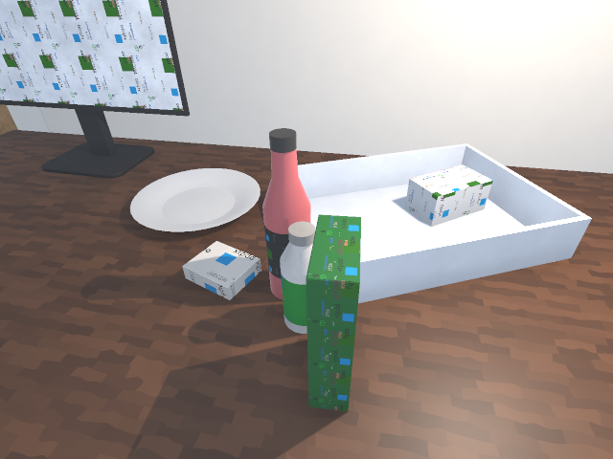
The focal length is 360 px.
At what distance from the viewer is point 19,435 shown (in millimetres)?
363

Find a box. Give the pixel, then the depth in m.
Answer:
(222, 269), 0.525 m

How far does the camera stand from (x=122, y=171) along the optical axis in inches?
32.84

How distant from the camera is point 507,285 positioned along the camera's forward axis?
0.524m

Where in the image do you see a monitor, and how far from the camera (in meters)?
[92,71], 0.771 meters

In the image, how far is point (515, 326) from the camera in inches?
18.24

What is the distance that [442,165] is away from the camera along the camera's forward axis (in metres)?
0.771

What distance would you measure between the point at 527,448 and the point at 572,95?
833mm

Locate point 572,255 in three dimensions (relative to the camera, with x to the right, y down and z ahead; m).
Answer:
(0.417, 0.041, 0.569)

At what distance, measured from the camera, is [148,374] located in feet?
1.366

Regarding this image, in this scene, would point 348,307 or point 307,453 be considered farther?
point 307,453

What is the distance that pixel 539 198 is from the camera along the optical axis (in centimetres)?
60.0

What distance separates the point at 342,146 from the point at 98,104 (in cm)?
61.7

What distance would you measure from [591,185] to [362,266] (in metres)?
0.621

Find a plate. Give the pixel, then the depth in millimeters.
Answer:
(194,200), 731 millimeters

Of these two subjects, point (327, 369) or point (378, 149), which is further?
point (378, 149)

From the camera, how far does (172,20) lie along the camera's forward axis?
949mm

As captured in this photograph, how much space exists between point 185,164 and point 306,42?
1.408ft

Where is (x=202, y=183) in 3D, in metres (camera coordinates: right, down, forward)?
(-0.225, -0.100, 0.784)

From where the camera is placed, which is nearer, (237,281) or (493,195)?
(237,281)
